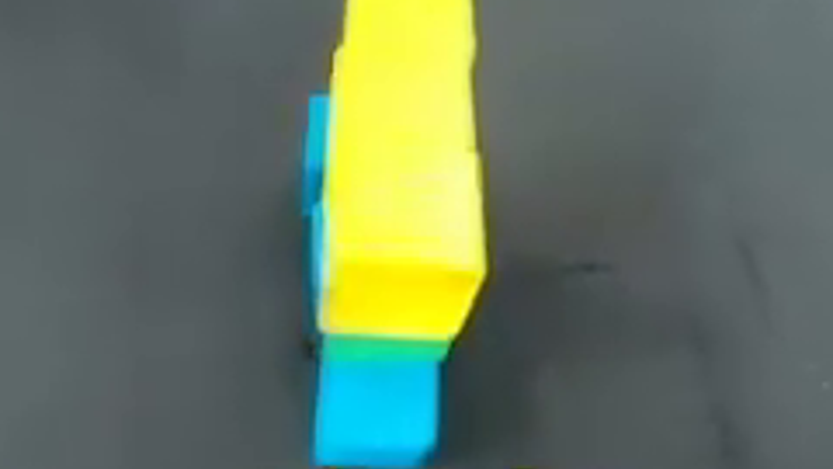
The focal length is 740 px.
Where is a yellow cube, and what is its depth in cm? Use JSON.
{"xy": [407, 234], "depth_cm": 14.0}
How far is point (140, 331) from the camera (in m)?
0.209
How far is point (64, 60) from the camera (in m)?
0.263
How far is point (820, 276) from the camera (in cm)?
27.2
